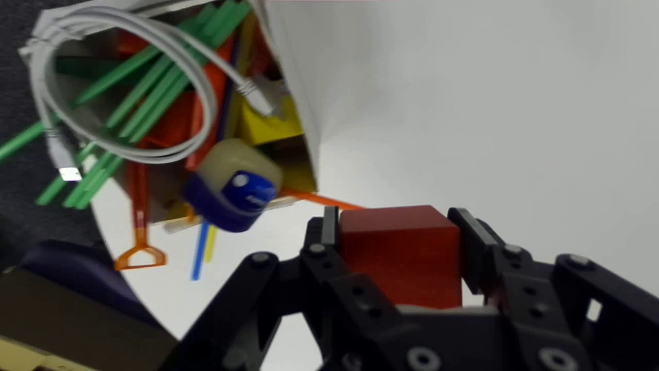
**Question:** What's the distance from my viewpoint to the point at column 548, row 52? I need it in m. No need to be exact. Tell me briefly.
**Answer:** Depth: 0.34 m.

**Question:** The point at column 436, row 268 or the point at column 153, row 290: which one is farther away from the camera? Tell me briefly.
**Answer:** The point at column 153, row 290.

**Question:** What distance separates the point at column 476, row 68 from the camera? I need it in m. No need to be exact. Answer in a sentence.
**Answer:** I'd say 0.35 m.

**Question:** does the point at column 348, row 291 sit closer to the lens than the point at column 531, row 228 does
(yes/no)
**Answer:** Yes

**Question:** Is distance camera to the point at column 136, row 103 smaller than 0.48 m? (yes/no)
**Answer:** Yes

